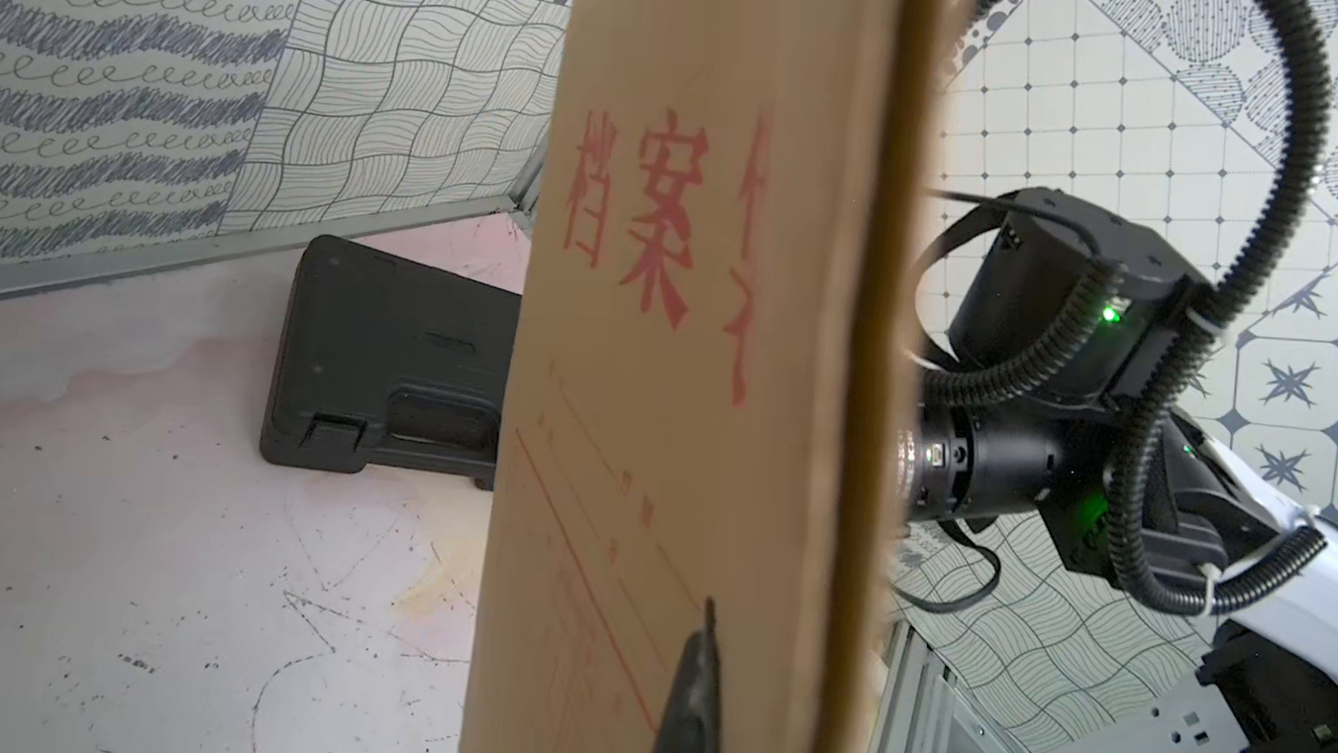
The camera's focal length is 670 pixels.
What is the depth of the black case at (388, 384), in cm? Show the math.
Physical size ≈ 17.8 cm
Edge pixels: (376, 463), (407, 261)
Size in pixels = √((407 − 376)² + (463 − 261)²) = 204 px
Depth = focal length × physical size ÷ size in pixels = 670 × 17.8 ÷ 204 = 58.5 cm
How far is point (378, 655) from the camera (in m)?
0.453
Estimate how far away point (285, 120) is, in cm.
56.5
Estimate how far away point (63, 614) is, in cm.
36.8
